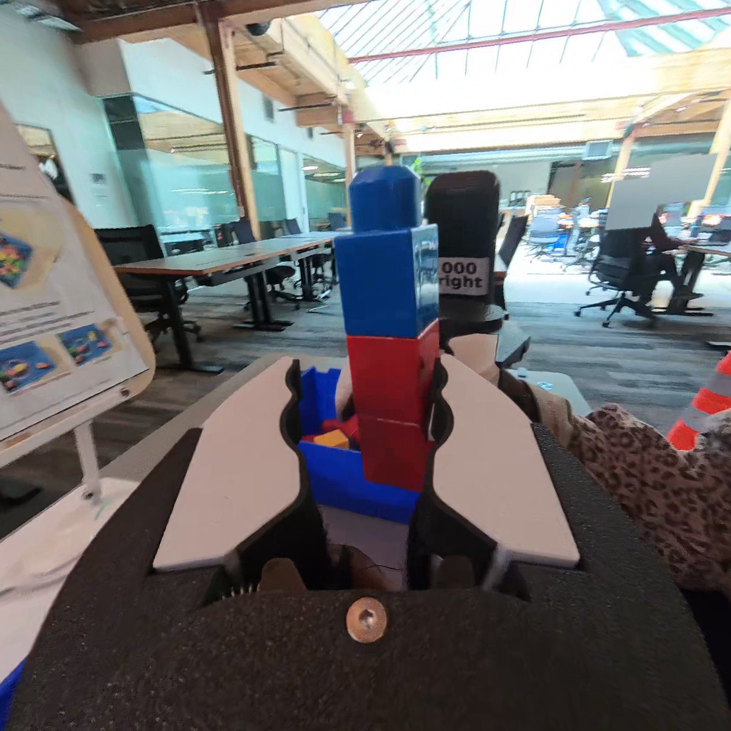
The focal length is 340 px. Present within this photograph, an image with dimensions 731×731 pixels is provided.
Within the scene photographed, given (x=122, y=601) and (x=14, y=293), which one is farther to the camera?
(x=14, y=293)

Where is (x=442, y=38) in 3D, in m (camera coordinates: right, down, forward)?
(1.054, -4.481, 4.937)

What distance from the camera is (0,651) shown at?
0.285 metres

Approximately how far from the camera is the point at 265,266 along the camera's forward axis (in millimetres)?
2957

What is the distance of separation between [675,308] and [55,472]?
505.6 cm

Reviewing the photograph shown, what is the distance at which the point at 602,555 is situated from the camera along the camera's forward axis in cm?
5.9

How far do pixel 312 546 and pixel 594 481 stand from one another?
0.352 m

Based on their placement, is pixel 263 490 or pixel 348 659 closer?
pixel 348 659

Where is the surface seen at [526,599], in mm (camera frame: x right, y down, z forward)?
(27, 39, 54)

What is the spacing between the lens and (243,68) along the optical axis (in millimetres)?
5034

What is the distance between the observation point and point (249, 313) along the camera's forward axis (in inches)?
161.24

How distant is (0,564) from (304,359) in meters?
0.635

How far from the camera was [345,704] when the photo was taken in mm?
40

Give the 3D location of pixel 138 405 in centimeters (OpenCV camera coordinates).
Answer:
(-142.3, 25.5, 214.1)

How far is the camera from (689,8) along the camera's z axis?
4303 mm

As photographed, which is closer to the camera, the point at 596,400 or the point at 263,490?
the point at 263,490

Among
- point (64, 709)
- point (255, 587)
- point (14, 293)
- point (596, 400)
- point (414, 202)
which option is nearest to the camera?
point (64, 709)

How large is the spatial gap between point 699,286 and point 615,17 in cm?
359.2

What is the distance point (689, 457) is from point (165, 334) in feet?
12.780

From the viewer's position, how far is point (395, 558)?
0.358m

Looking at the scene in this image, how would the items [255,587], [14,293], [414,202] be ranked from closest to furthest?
1. [255,587]
2. [414,202]
3. [14,293]

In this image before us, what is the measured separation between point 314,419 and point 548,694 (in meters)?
0.571

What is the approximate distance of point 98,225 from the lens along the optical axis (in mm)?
4660
